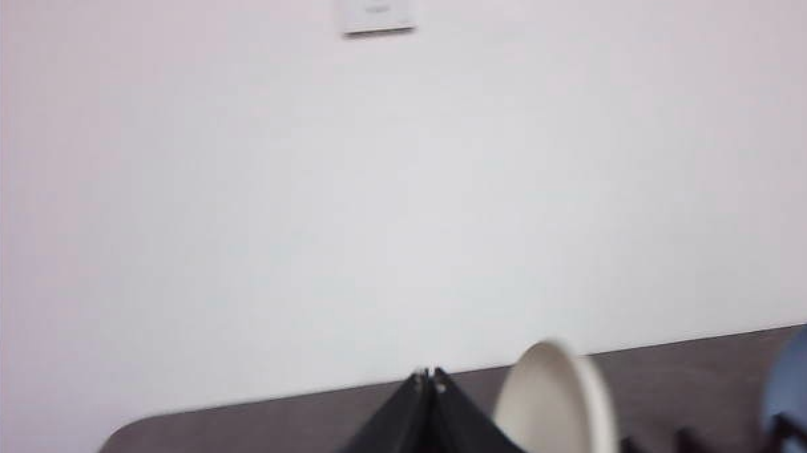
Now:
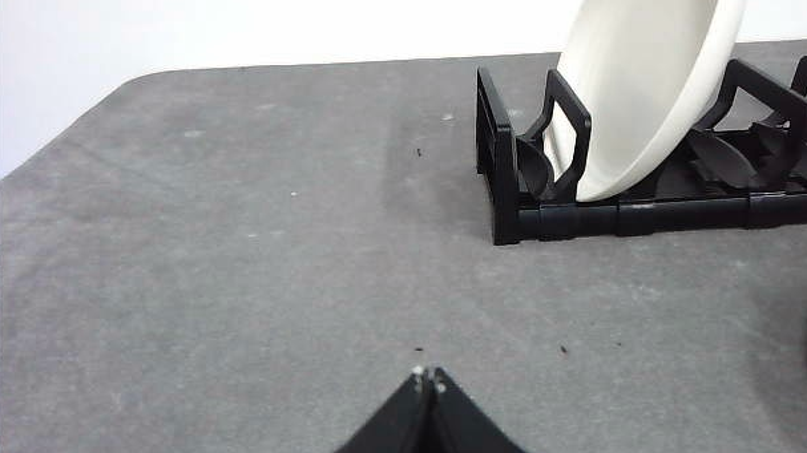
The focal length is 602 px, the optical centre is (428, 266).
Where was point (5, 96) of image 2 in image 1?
out of view
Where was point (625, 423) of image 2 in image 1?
out of view
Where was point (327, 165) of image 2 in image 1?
out of view
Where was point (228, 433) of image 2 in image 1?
out of view
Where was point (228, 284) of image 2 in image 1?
out of view
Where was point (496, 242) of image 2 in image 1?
out of view
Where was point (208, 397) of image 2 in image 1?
out of view
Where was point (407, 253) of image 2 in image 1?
out of view
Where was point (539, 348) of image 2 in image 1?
out of view
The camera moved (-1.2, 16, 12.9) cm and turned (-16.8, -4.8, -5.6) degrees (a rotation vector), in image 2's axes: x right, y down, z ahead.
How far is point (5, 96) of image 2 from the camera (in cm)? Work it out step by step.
Same point in image 1: out of view, so can't triangulate
Estimated depth ≈ 71.8 cm
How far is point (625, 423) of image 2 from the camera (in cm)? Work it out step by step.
Same point in image 1: out of view, so can't triangulate
Estimated depth ≈ 26.5 cm
